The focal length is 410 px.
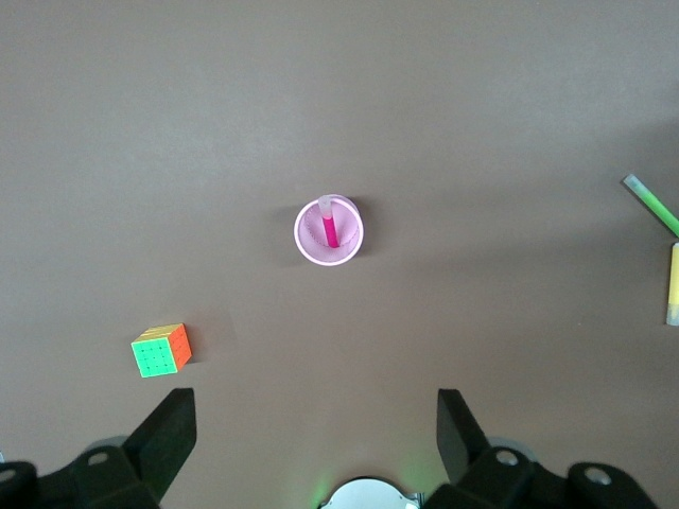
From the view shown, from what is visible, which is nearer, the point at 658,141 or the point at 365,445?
the point at 658,141

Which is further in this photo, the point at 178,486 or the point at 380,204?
the point at 178,486

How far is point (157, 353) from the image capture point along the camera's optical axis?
63.6 centimetres

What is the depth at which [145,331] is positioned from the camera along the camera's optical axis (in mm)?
681

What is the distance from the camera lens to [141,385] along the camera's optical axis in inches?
27.99

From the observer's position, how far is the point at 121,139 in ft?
2.03

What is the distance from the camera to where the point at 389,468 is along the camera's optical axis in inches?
28.67

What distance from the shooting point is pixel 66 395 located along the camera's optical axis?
0.72 metres

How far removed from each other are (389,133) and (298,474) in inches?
23.97

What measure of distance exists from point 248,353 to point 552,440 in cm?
54.1

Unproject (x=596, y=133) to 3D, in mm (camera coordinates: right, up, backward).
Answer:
(366, 182, -587)

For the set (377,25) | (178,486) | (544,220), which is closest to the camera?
(377,25)

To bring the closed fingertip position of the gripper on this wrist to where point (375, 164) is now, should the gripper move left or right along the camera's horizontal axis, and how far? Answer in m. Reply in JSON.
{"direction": "right", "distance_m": 0.058}

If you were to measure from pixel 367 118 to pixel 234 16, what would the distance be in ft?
0.76

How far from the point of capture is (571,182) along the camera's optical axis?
1.984ft

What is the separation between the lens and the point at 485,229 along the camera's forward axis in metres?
0.63

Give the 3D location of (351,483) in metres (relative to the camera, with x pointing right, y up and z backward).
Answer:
(0.016, -0.400, -0.729)

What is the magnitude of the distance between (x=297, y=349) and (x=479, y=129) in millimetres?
443

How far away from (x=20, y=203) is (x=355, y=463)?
70.6cm

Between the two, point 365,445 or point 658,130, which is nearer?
point 658,130

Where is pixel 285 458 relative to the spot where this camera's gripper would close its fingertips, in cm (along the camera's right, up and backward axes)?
(-9.1, -29.5, -56.8)

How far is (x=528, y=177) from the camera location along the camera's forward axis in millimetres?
606

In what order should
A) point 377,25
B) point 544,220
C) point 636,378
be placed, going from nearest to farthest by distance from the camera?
point 377,25 < point 544,220 < point 636,378

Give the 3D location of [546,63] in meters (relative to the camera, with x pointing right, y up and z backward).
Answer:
(0.285, 0.274, -0.569)

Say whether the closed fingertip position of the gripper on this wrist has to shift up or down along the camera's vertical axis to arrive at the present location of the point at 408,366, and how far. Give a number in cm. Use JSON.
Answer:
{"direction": "down", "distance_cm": 11.6}

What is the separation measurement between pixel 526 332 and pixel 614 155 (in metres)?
0.29

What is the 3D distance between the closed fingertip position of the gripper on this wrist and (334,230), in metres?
0.45
